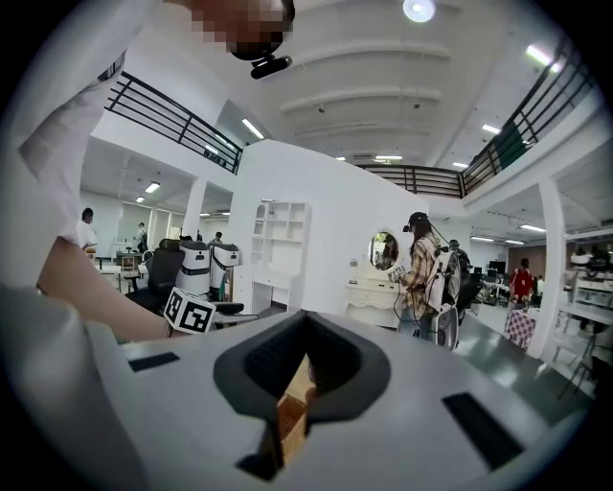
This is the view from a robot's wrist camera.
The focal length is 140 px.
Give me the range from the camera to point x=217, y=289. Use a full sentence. In this image, the depth of point x=217, y=289 is roughly 232 centimeters.
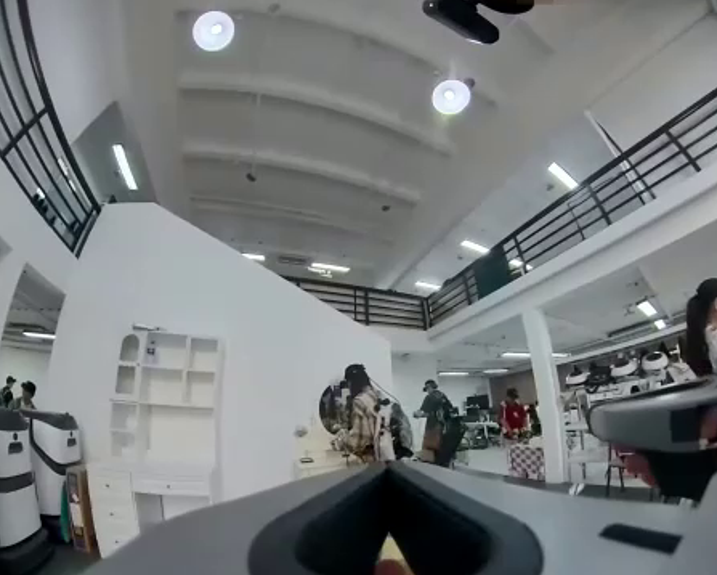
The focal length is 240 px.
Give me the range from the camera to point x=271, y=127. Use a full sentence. In this image, the depth of point x=271, y=127 is roughly 454 centimeters.
